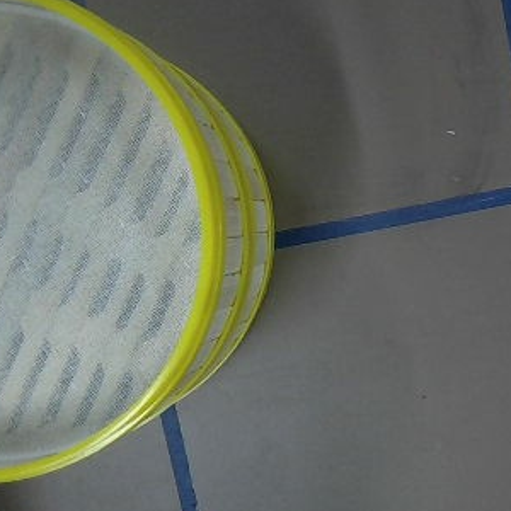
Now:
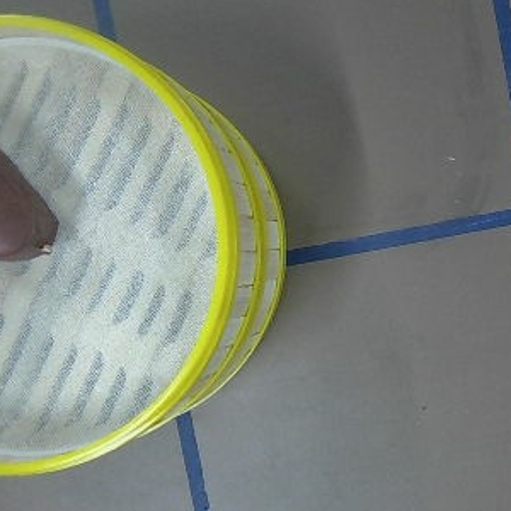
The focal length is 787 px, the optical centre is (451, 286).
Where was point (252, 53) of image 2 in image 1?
[234, 19]
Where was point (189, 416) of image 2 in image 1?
[174, 411]
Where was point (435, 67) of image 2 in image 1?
[432, 33]
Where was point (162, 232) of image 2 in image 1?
[140, 216]
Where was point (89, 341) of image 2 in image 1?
[63, 336]
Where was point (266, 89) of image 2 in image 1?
[250, 58]
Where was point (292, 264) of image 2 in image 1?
[280, 247]
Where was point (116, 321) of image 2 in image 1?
[92, 313]
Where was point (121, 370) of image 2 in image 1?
[99, 366]
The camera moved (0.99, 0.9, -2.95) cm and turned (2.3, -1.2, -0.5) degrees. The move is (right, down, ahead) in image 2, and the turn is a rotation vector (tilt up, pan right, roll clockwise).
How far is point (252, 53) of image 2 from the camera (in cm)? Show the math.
In image 1: (234, 19)
Lens distortion: small
With the camera's turn undone = (234, 19) rotated by (-2.3, 1.2, 0.5) degrees = (256, 53)
Disparity in x = 256 − 252 = 4 px, too small to triangulate
Depth by eye ≈ 48.2 cm
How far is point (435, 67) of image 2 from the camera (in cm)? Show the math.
In image 1: (432, 33)
Lens distortion: small
With the camera's turn undone = (432, 33) rotated by (-2.3, 1.2, 0.5) degrees = (451, 67)
Disparity in x = 451 − 435 = 16 px
Pixels from centre = 451 − 451 = 0 px
Depth = (focal length × move right − pixels from centre × move ahead) ÷ disparity = (787 × 0.99 − 0 × (-2.95)) ÷ 16 = (779.13 − 0) ÷ 16 = 779.13 ÷ 16 = 48.7 cm
